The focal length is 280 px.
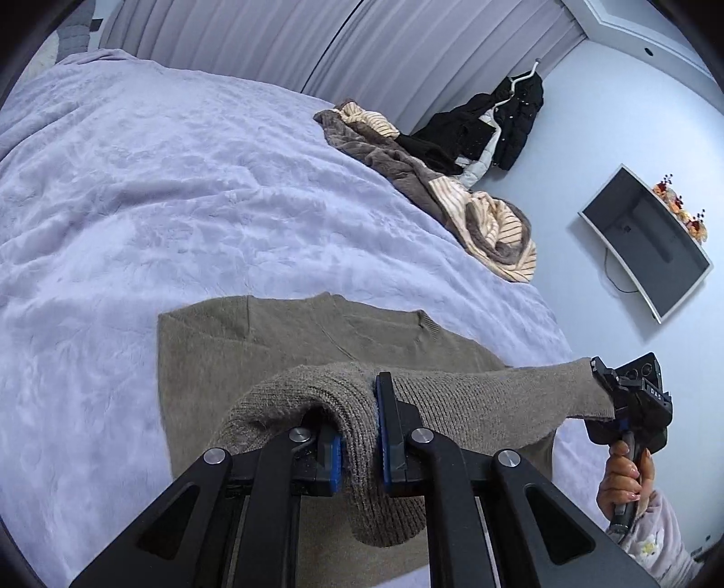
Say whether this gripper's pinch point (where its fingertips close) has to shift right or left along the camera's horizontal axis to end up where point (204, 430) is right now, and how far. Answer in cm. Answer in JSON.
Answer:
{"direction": "left", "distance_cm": 11.9}

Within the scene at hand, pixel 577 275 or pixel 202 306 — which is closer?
pixel 202 306

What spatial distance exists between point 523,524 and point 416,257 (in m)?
0.444

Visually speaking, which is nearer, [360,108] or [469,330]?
[469,330]

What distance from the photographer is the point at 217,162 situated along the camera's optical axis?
1.258 feet

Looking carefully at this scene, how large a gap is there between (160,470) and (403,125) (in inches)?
76.82

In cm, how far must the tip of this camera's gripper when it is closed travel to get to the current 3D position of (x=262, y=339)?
14.5

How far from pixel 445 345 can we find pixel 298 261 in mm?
226

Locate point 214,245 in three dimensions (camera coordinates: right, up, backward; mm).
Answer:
(-167, 70, -274)

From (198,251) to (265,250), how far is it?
0.275 ft

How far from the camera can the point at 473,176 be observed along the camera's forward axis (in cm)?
145.7

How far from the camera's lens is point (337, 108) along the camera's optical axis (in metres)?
0.922

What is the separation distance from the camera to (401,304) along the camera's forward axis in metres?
0.379

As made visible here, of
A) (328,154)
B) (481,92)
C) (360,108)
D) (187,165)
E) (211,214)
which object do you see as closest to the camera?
(211,214)

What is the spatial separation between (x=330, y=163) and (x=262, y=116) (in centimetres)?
28.8

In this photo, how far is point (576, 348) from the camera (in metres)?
1.128

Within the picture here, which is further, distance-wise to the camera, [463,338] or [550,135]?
[550,135]

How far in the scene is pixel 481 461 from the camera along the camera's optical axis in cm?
7.0

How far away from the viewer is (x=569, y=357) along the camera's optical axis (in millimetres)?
548

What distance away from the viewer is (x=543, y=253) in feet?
4.448

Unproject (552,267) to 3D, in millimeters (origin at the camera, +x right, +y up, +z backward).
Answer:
(1053, 236, -1300)

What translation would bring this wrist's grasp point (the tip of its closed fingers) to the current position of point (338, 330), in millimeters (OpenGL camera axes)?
(-28, 12, -170)

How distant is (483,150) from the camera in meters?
1.393

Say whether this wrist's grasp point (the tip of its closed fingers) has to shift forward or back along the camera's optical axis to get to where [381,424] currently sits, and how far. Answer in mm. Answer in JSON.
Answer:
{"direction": "back", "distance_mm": 44}

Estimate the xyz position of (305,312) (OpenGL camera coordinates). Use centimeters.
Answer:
(-6.2, -0.4, -28.8)

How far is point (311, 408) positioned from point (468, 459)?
0.056 metres

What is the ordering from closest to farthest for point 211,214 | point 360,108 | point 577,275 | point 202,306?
point 202,306
point 211,214
point 360,108
point 577,275
